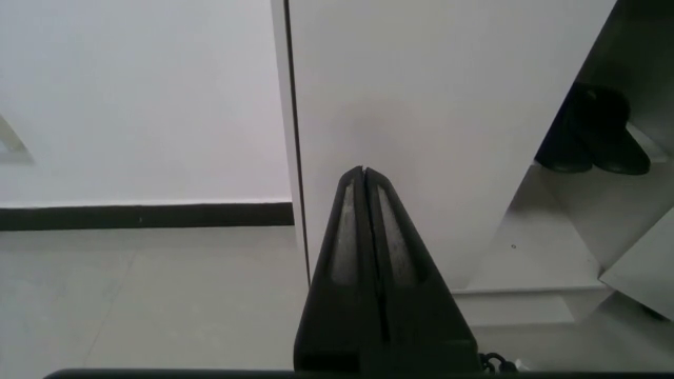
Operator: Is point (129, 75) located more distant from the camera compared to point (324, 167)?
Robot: Yep
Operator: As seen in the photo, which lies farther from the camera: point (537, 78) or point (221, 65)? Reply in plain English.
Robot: Comparing point (537, 78) with point (221, 65), the object at greater depth is point (221, 65).
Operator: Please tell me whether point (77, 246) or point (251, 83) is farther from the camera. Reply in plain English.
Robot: Of point (77, 246) and point (251, 83), the one sitting further away is point (77, 246).
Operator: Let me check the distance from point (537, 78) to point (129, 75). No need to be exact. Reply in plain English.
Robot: Point (537, 78) and point (129, 75) sit about 26 inches from each other.
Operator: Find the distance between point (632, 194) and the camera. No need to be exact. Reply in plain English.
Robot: The distance between the lens and point (632, 194) is 22 inches.
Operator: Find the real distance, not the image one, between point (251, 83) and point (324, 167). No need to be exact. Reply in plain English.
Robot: distance from point (251, 83) to point (324, 167) is roughly 13 inches
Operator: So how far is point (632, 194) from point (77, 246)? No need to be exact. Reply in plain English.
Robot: The segment joining point (632, 194) and point (77, 246) has a length of 47 inches.
